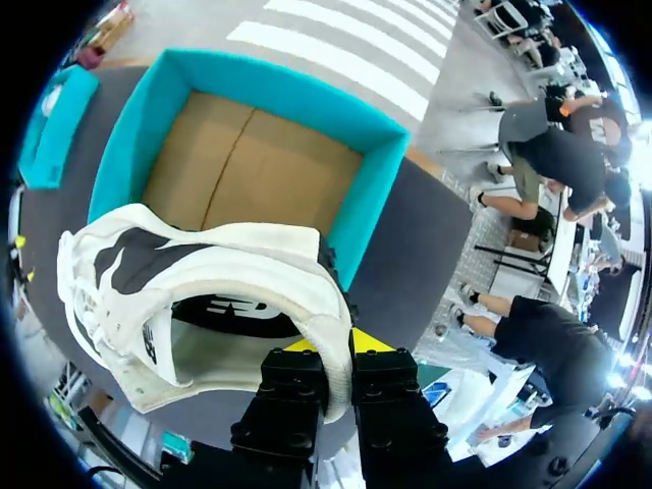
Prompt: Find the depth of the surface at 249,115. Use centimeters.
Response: 28.3 cm.

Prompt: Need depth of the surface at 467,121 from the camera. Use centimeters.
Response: 131.6 cm.

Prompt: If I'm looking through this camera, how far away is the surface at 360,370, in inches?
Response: 2.9 in.

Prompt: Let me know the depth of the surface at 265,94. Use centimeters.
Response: 23.2 cm.

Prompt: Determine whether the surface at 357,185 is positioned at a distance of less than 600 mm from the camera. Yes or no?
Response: Yes.

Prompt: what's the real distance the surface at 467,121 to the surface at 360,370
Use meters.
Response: 1.970 m.

